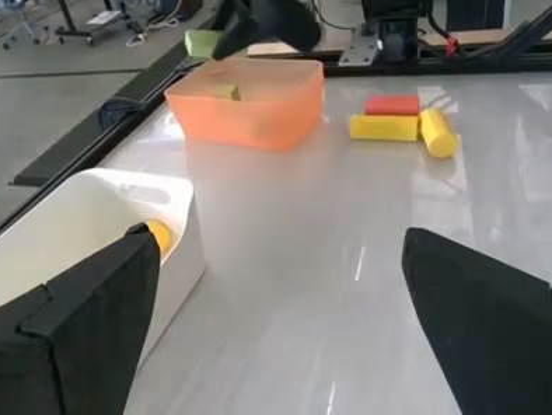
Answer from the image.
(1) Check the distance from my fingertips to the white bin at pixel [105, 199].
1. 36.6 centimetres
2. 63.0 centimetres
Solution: 1.
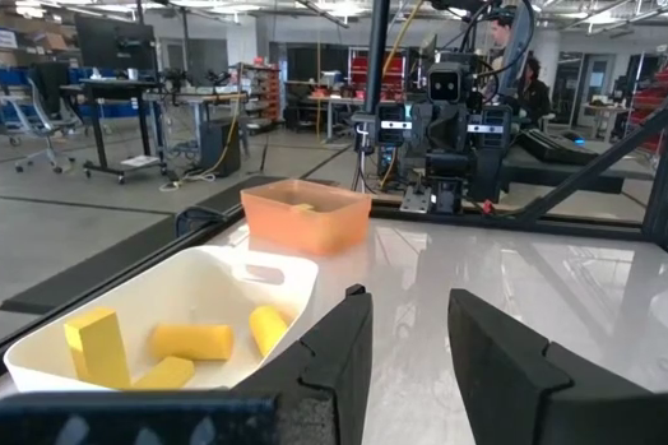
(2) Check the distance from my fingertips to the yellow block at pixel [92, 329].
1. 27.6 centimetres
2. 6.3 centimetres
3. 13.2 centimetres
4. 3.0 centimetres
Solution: 1.
